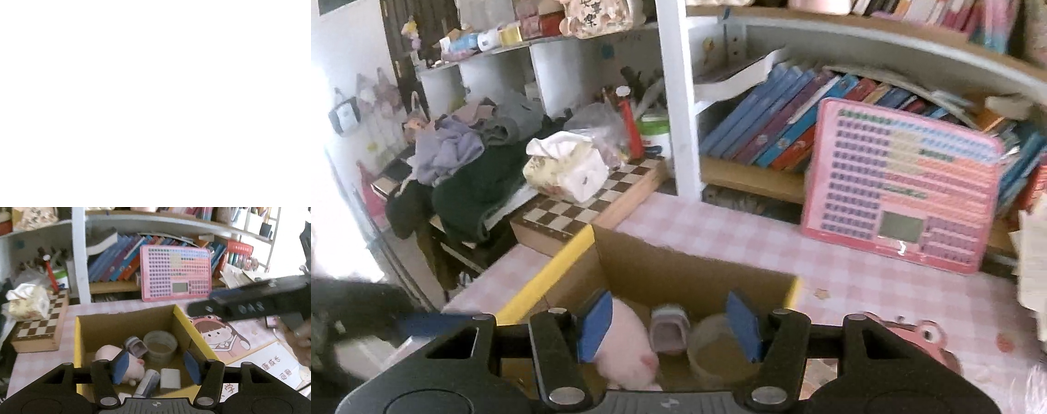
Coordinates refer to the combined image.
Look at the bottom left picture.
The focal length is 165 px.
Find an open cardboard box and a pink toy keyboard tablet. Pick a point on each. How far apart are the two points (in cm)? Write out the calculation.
Open cardboard box: pixel (180, 321), depth ≈ 38.2 cm
Pink toy keyboard tablet: pixel (175, 272), depth ≈ 64.4 cm
Offset in the image plane ≈ 18.2 cm
Depth offset = 64.4 - 38.2 = 26.2 cm
Straight-line distance = √(offset in the image plane² + depth offset²) = √(18.2² + 26.2²) = 31.9 cm
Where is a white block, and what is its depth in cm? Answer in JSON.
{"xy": [170, 378], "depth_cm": 33.0}
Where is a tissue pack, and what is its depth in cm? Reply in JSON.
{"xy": [28, 302], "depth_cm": 35.9}
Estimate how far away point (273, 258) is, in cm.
74.4
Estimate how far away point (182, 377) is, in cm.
35.5
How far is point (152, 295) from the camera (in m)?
0.630
